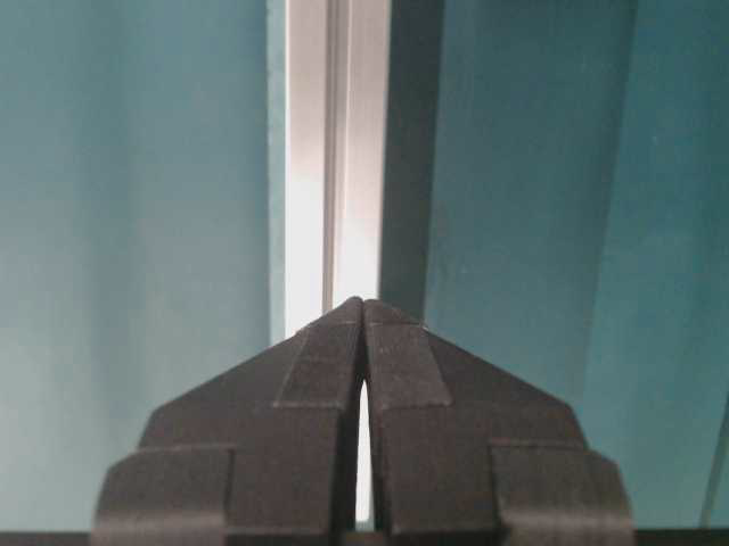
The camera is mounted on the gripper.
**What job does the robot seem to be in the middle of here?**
No clear task is visible; the gripper is just pointing toward a pale vertical strip with nothing visibly held.

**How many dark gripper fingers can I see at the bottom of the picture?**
Two fingers

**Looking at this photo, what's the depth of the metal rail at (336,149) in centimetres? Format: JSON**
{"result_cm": 21}

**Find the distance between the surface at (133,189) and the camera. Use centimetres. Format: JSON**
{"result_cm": 27}

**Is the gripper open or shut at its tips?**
It looks shut, with the tips pressed together.

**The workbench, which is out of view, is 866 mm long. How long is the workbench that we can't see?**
The workbench is 866 mm long.

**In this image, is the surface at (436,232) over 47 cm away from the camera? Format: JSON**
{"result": false}

